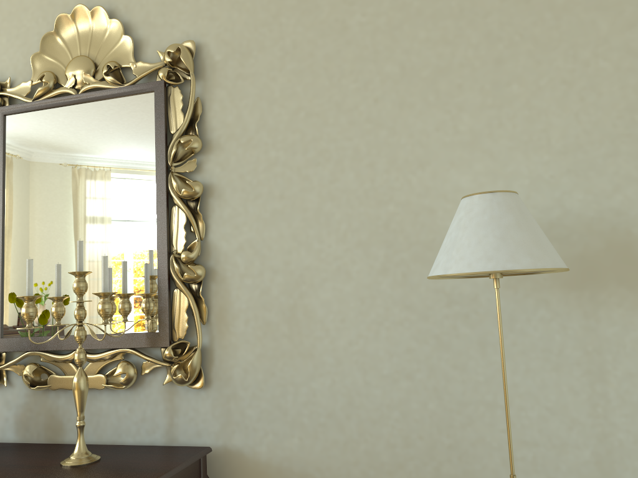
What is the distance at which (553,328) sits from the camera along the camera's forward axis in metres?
1.79

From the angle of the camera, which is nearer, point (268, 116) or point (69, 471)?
point (69, 471)

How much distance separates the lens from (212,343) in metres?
2.09

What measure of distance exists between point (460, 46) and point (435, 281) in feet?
2.74

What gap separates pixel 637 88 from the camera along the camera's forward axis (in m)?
1.80

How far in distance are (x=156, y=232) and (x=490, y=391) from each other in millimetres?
1347

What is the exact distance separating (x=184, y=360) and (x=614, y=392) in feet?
4.86

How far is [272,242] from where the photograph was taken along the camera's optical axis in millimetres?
2069

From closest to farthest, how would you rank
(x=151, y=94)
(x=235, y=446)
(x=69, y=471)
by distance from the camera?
(x=69, y=471) < (x=235, y=446) < (x=151, y=94)

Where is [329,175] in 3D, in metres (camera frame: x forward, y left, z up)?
(2.04, -0.04, 0.24)

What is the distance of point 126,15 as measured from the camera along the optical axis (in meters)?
2.33

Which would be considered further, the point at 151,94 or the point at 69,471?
the point at 151,94

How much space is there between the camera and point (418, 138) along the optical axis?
1963 millimetres

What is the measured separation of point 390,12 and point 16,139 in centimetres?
164

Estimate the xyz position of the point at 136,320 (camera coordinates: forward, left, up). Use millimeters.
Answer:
(2129, 702, -316)

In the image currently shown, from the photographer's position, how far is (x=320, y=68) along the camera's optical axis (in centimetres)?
209

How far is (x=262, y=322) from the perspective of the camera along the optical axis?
205 cm

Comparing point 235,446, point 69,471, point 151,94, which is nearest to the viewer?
point 69,471

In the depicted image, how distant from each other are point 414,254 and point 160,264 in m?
0.96

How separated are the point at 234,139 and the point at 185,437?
1.15 metres

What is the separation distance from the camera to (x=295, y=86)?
6.91ft

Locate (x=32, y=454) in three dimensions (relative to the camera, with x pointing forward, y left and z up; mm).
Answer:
(2010, 1044, -783)

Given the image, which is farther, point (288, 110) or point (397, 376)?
point (288, 110)
